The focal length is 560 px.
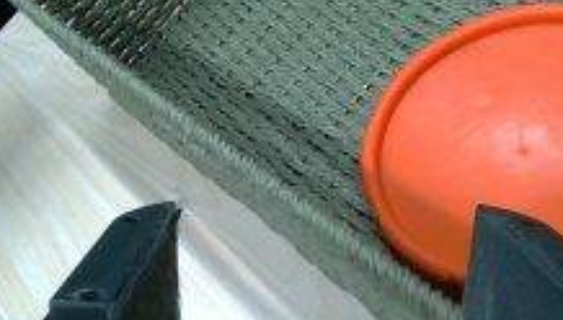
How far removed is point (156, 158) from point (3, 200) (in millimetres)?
154

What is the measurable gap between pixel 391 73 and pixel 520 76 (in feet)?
0.25

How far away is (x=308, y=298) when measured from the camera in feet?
0.94

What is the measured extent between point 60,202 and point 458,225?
11.61 inches

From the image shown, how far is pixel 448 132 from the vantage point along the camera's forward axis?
0.904ft

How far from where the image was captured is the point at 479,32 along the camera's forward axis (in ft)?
0.96

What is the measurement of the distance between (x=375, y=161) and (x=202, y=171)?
0.406 feet

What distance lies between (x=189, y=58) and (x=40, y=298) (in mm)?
201

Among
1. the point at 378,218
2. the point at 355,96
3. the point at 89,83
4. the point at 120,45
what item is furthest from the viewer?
the point at 89,83

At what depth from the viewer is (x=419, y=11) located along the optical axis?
0.35m

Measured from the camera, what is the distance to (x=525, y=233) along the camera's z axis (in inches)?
3.50

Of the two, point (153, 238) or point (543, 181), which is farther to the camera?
point (543, 181)

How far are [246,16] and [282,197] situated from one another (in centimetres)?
25.8

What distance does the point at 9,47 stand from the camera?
572mm

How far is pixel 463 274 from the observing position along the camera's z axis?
23.5cm

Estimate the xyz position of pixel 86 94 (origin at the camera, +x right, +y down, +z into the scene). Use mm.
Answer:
(-163, -54, 468)

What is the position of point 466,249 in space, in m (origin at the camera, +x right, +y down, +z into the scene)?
(0.080, 0.039, 0.244)

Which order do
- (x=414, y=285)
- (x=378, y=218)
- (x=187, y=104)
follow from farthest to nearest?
1. (x=187, y=104)
2. (x=378, y=218)
3. (x=414, y=285)

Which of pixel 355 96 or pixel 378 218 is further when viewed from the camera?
pixel 355 96

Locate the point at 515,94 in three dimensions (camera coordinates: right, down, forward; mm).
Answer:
(110, -31, 270)

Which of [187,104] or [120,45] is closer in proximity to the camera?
[187,104]

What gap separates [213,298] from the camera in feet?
1.03

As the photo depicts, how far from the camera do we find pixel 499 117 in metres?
0.27
